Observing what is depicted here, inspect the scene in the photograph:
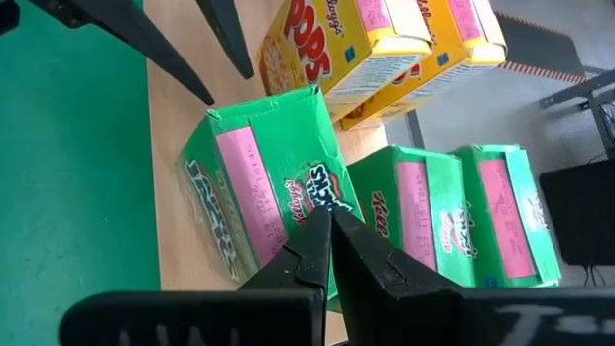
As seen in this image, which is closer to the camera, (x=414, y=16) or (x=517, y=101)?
(x=414, y=16)

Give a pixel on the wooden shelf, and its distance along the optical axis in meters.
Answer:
[173, 191], 0.205 meters

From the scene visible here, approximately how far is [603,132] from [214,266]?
2.900m

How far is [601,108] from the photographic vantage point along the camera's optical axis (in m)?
2.219

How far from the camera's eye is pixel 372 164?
0.144 meters

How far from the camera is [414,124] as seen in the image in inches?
66.76

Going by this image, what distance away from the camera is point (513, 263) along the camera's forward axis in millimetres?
147

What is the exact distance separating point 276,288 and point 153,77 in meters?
0.205

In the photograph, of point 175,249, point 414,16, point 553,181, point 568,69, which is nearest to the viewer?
point 414,16

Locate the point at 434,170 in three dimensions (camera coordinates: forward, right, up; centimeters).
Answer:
(13.7, 5.4, 0.1)

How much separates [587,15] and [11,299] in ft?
14.448

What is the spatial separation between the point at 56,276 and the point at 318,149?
29.9 centimetres

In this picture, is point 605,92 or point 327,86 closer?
point 327,86

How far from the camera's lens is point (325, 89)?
182 mm

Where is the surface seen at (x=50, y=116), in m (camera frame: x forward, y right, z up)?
(0.308, -0.250, 0.055)

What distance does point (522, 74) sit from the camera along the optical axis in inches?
91.52

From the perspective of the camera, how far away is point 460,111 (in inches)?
74.68

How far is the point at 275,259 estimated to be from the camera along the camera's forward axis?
0.230 feet
